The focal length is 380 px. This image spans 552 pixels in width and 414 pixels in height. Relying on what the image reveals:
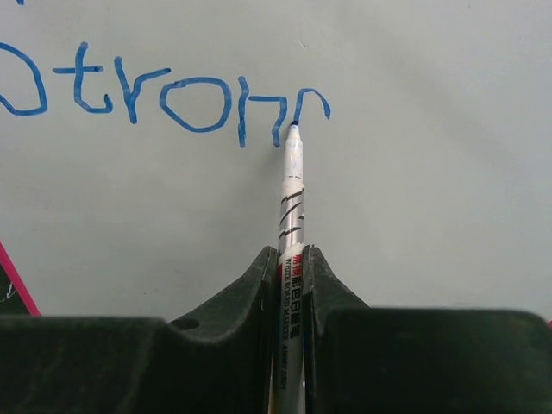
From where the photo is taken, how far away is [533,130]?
6.94 inches

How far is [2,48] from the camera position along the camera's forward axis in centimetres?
15.4

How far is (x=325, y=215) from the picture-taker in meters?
0.22

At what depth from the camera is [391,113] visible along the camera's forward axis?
0.562ft

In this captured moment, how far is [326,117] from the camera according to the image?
0.17 meters

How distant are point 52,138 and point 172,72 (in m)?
0.07

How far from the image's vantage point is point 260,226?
22.2 cm

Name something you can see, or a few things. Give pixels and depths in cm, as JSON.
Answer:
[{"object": "white marker", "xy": [291, 198], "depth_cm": 15.0}, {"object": "board", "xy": [461, 155], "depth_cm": 18.7}]

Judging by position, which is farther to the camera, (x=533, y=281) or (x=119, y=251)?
(x=533, y=281)

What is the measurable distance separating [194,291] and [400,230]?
0.15 meters

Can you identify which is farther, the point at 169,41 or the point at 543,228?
the point at 543,228

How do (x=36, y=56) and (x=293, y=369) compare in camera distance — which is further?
(x=36, y=56)

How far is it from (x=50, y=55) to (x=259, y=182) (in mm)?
103

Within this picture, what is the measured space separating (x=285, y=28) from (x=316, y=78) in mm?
24

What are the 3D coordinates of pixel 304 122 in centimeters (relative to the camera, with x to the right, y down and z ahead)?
(1.3, -4.0, 17.5)

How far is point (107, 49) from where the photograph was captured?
15.4 centimetres

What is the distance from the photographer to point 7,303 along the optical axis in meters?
0.32

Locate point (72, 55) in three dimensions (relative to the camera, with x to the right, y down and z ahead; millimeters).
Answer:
(-80, -60, 156)
